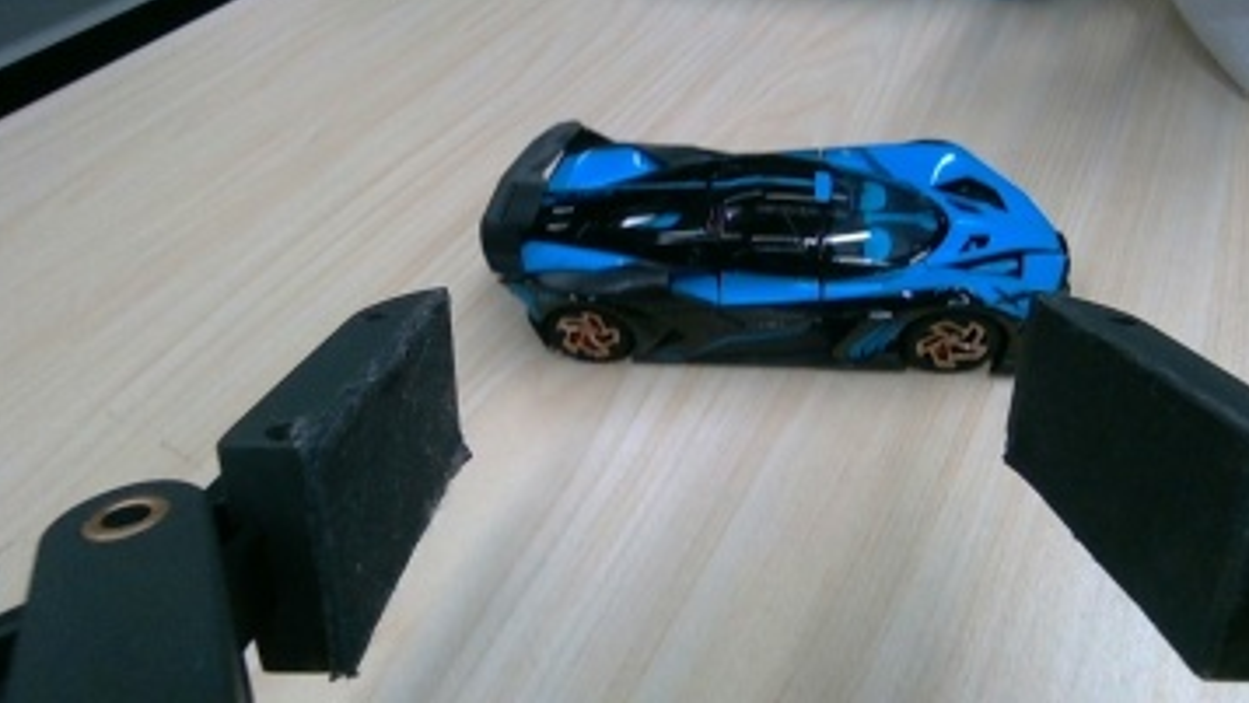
Tell me if the blue-and-black toy car at (844, 257) is wider than 10 centimetres.
No
Looking at this picture, how long is the blue-and-black toy car at (844, 257)?
14.9 centimetres
